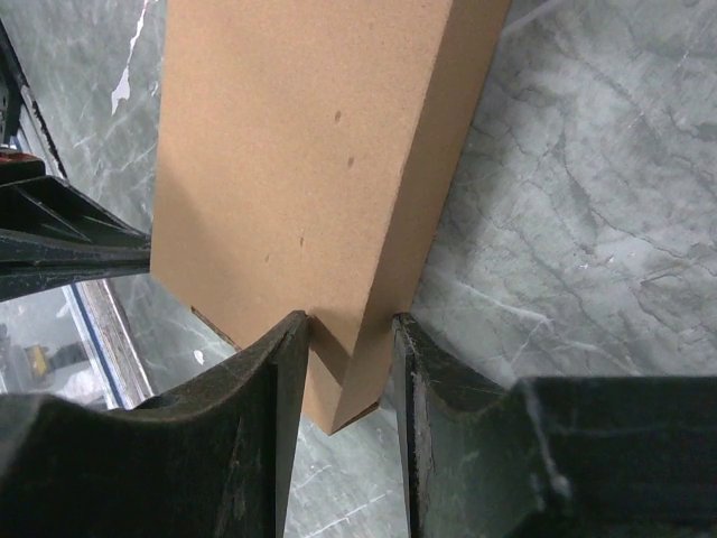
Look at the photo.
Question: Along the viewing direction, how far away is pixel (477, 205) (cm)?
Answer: 13.8 cm

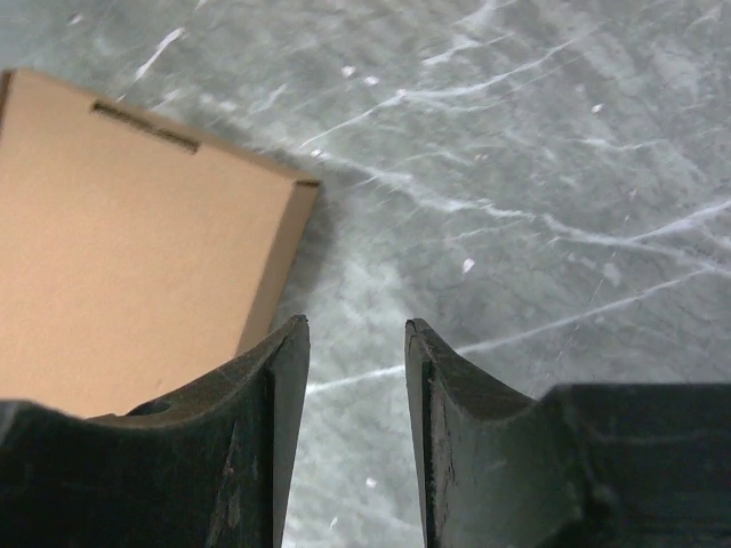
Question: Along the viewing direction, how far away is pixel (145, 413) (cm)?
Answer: 7.1 cm

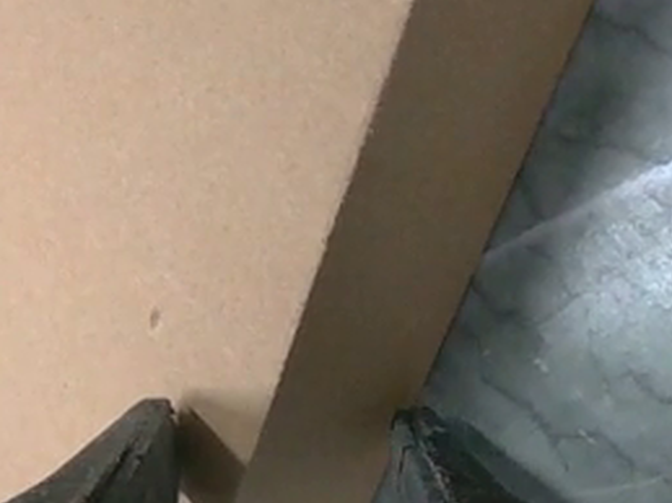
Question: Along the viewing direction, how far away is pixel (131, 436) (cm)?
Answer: 12.5 cm

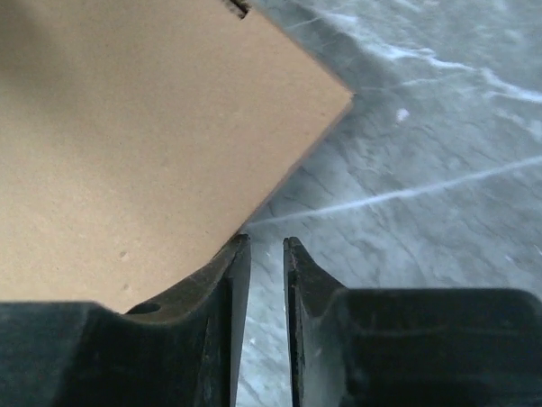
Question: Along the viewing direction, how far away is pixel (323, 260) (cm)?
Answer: 17.0 cm

